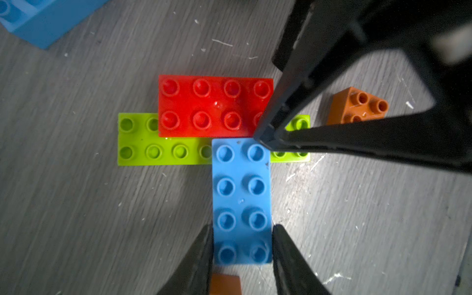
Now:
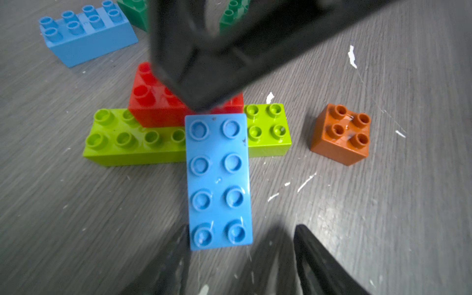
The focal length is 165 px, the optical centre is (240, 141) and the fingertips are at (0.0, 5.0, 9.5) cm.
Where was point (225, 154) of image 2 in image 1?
[249, 177]
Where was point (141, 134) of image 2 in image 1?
[170, 148]
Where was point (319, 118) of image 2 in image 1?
[337, 98]
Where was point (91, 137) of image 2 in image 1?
[122, 150]
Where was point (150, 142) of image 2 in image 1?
[179, 158]
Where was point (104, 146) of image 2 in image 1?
[136, 157]
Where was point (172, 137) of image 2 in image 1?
[200, 154]
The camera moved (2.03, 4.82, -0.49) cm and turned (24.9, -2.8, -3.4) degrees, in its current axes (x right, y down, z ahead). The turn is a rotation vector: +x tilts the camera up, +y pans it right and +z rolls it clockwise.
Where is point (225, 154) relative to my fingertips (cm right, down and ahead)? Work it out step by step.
Same point in image 1: (249, 177)
Lens distortion: small
Corrected for the turn = (249, 177) rotated by (-24.9, 2.8, 3.4) degrees = (255, 268)
Parallax in y = 268 - 154 = 114 px
Pixels from centre = 268 - 141 = 127 px
Depth = (focal length × move down - pixels from centre × move ahead) / parallax = (165 × 4.82 - 127 × (-0.49)) / 114 = (795.3 - (-62.23)) / 114 = 857.53 / 114 = 7.5 cm
Right of the camera = (x - centre x) × depth / focal length = (225 - 240) × 7.5 / 165 = -0.7 cm
Down from the camera = (y - centre y) × depth / focal length = (154 - 141) × 7.5 / 165 = 0.6 cm
Offset = (right, down, depth) - fingertips = (-0.7, 0.6, 7.5) - (0.0, 5.0, 9.5) = (-0.7, -4.4, -2.0) cm
Between the fingers? no
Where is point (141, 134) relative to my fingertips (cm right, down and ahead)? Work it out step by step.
Same point in image 1: (170, 148)
Lens distortion: small
Corrected for the turn = (170, 148) rotated by (-24.9, 2.8, 3.4) degrees = (169, 221)
Parallax in y = 221 - 134 = 87 px
Pixels from centre = 221 - 141 = 80 px
Depth = (focal length × move down - pixels from centre × move ahead) / parallax = (165 × 4.82 - 80 × (-0.49)) / 87 = (795.3 - (-39.2)) / 87 = 834.5 / 87 = 9.6 cm
Right of the camera = (x - centre x) × depth / focal length = (141 - 240) × 9.6 / 165 = -5.8 cm
Down from the camera = (y - centre y) × depth / focal length = (134 - 141) × 9.6 / 165 = -0.4 cm
Offset = (right, down, depth) - fingertips = (-5.8, -0.4, 9.6) - (0.0, 5.0, 9.5) = (-5.8, -5.4, 0.1) cm
Between the fingers? no
